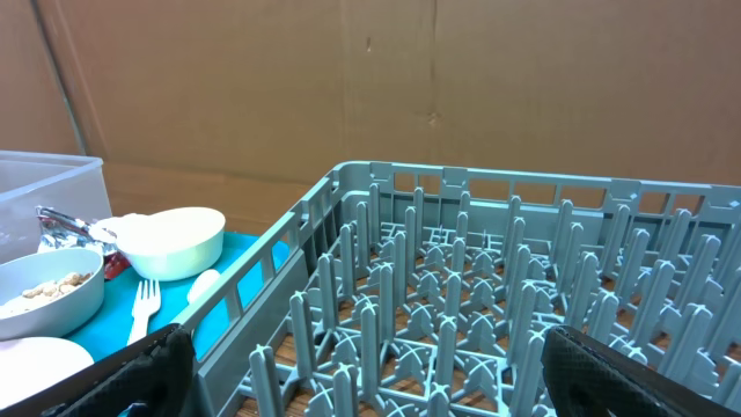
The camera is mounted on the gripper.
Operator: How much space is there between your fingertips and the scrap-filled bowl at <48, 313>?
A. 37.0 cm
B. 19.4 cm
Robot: A.
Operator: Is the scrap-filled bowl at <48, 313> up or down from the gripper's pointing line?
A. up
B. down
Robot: B.
